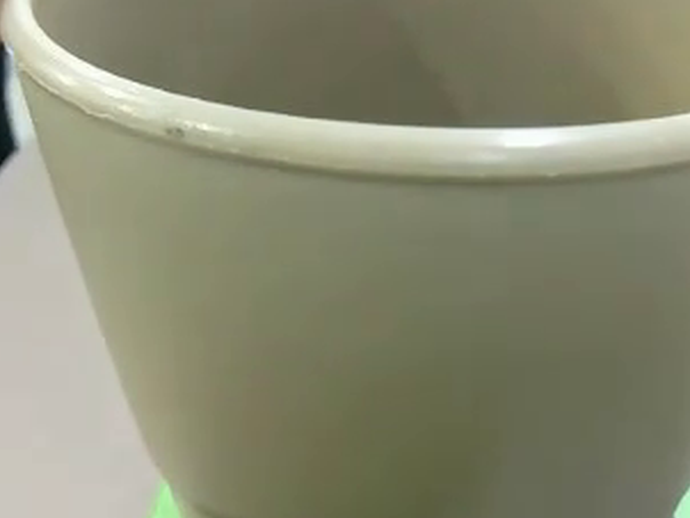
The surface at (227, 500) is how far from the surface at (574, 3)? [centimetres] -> Somewhere around 7.4 centimetres.
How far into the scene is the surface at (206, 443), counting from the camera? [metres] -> It's about 0.072 metres away.
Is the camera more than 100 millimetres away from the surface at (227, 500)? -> no
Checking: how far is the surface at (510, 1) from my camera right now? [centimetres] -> Looks like 10.6 centimetres.
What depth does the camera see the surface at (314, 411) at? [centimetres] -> Its depth is about 6.2 centimetres.
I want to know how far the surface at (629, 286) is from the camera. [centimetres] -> Its depth is about 5.4 centimetres.
